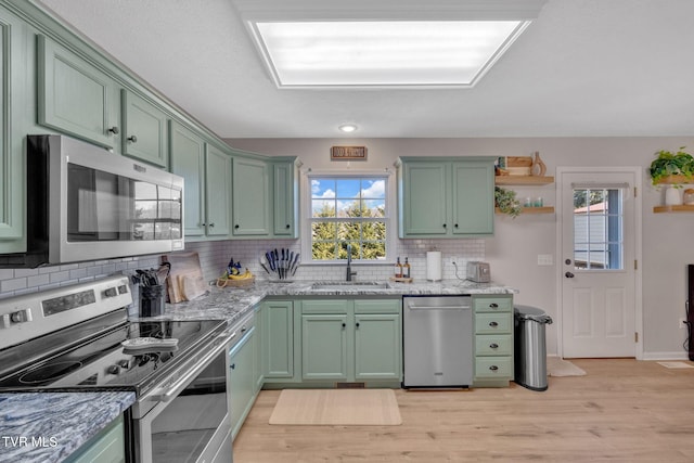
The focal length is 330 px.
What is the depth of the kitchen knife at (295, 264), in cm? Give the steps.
Opposite edges: (297, 253), (294, 276)
Physical size parallel to the image plane ≈ 25.2 cm
Size in pixels = √((297 − 294)² + (276 − 253)²) = 23 px
Depth = focal length × physical size / size in pixels = 330 × 25.2 / 23 = 361.6 cm
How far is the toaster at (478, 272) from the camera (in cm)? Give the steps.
Opposite edges: (466, 272), (490, 272)
Physical size parallel to the image plane ≈ 24.4 cm
Size in pixels = 490 − 466 = 24 px
Depth = focal length × physical size / size in pixels = 330 × 24.4 / 24 = 335.5 cm
